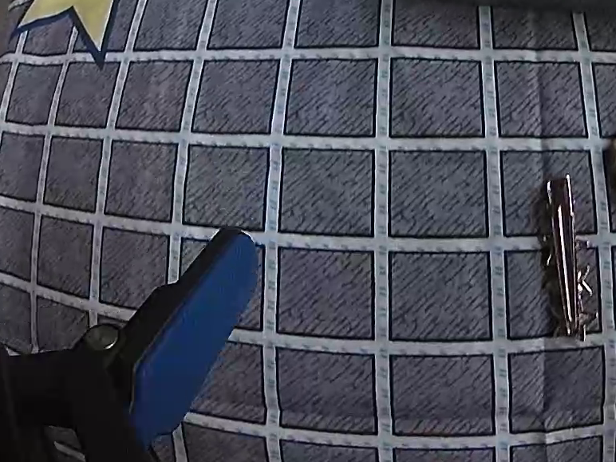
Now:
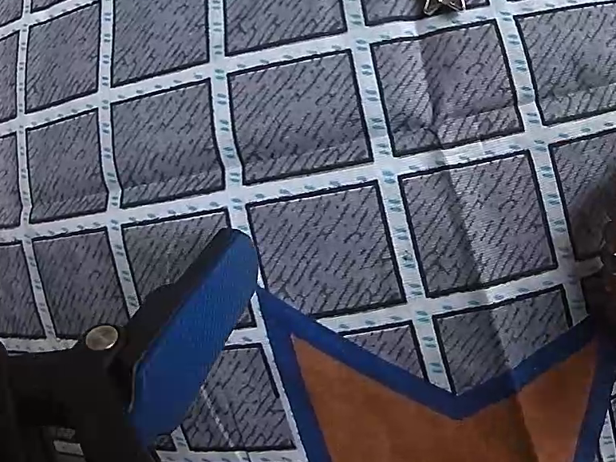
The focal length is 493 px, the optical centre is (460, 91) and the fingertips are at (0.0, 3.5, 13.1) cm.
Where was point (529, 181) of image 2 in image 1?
[597, 454]
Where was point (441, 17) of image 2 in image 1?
[564, 339]
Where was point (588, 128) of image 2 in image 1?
out of view
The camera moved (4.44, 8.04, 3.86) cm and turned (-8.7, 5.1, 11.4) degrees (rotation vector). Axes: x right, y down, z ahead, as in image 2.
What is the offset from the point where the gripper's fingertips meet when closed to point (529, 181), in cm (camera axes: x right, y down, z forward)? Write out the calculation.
Match in image 1: (597, 454)
Lens distortion: too large to triangulate
Depth ≈ 13.4 cm
Right of the camera = (x - centre x) × depth / focal length = (529 - 460) × 13.4 / 493 = 1.9 cm
Down from the camera = (y - centre y) × depth / focal length = (181 - 91) × 13.4 / 493 = 2.4 cm
Offset = (right, down, depth) - fingertips = (1.9, 2.4, 13.4) - (0.0, 3.5, 13.1) = (1.9, -1.1, 0.3) cm
Would the fingertips close on that exact spot? maybe
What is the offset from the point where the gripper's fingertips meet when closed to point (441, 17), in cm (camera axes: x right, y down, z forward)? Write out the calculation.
Match in image 1: (564, 339)
Lens distortion: too large to triangulate
Depth ≈ 14.3 cm
Right of the camera = (x - centre x) × depth / focal length = (441 - 460) × 14.3 / 493 = -0.6 cm
Down from the camera = (y - centre y) × depth / focal length = (17 - 91) × 14.3 / 493 = -2.1 cm
Offset = (right, down, depth) - fingertips = (-0.6, -2.1, 14.3) - (0.0, 3.5, 13.1) = (-0.6, -5.6, 1.2) cm
Would the fingertips close on that exact spot? no
